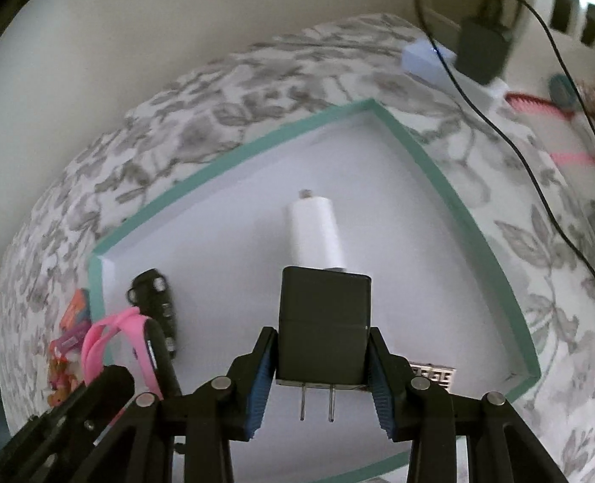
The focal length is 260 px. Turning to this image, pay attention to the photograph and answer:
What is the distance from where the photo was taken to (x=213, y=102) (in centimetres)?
28.2

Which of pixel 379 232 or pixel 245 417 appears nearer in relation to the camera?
pixel 245 417

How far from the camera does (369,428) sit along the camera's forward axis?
125 millimetres

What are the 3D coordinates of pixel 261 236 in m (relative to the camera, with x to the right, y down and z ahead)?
(-0.027, -0.004, 0.192)

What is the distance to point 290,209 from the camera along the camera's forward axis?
14.5 centimetres

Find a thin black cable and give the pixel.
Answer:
(536, 186)

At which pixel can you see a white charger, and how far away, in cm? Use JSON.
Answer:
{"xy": [317, 234], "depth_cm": 13.5}

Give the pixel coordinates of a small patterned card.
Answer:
[434,376]

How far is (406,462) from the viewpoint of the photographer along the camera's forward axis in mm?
92

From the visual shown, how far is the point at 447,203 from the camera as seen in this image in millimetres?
151

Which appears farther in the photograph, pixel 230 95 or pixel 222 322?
pixel 230 95

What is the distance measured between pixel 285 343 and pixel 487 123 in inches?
10.37

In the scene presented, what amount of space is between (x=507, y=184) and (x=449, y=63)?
144 mm

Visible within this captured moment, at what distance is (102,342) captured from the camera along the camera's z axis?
0.091m

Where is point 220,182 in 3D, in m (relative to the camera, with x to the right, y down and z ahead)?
(-0.065, -0.051, 0.211)

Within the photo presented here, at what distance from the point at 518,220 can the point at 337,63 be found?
0.259 m

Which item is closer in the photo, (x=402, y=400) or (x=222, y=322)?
(x=402, y=400)

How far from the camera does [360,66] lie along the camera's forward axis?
9.83 inches

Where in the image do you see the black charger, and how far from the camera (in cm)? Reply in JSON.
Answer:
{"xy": [325, 327], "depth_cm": 10.6}

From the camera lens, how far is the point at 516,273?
0.138 m

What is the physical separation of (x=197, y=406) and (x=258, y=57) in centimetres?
39.8
